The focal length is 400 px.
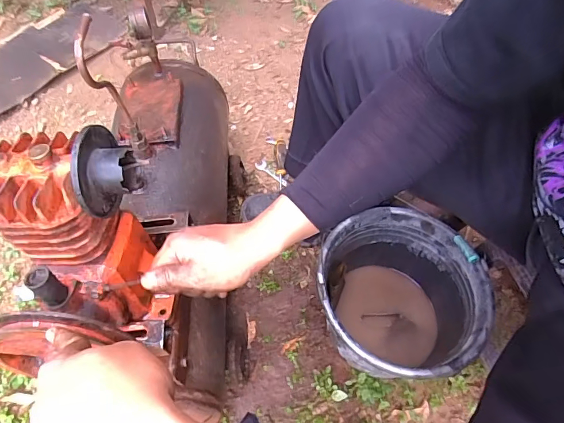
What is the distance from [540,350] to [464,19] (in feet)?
1.01

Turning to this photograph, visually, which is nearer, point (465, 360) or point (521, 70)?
point (521, 70)

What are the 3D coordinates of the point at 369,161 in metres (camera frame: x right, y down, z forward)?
(0.082, -0.047, 0.380)

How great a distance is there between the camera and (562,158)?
0.34 metres

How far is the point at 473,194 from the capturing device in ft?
1.68

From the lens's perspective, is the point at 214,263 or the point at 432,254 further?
the point at 432,254

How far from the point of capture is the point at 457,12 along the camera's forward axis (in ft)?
1.09

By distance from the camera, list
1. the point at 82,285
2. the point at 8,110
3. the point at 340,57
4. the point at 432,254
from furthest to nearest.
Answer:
the point at 8,110 → the point at 432,254 → the point at 340,57 → the point at 82,285

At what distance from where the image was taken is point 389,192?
0.41 metres

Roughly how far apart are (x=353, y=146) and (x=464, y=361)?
0.36 metres

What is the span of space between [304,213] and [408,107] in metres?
0.14

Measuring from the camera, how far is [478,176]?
1.571 feet

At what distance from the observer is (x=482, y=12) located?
302mm

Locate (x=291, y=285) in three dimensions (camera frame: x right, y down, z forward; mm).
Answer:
(19, 156, 833)

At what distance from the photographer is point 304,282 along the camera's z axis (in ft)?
2.75

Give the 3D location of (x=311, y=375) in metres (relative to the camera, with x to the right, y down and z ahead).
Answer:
(0.053, 0.300, 0.730)

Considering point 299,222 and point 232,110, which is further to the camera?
point 232,110

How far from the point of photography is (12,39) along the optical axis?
118.5 centimetres

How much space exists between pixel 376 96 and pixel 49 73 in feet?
3.60

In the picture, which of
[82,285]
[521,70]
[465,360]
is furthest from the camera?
[465,360]

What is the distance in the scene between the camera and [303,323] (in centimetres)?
78.9

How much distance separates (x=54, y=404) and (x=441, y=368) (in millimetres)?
481
